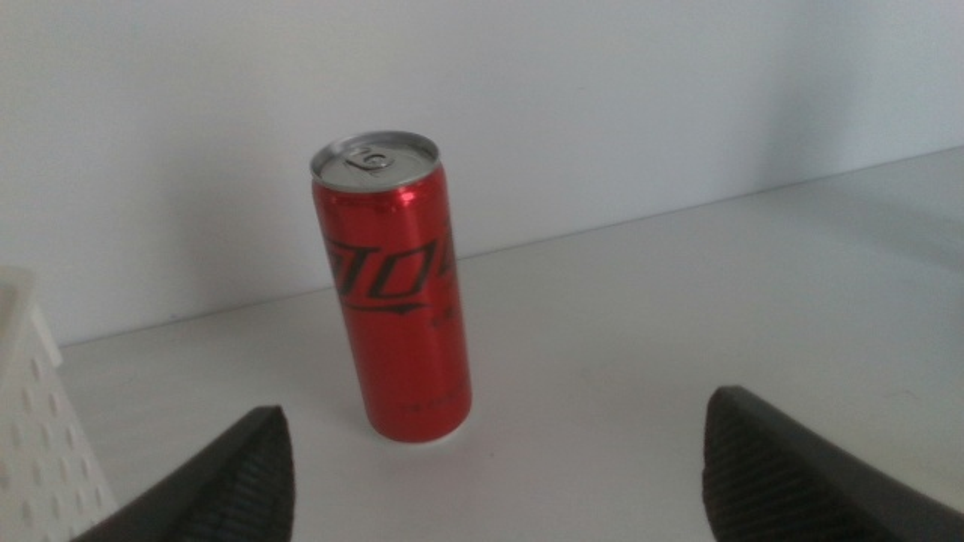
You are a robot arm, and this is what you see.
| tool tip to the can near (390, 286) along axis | 16.0 cm |
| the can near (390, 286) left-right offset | Left: 4.2 cm |
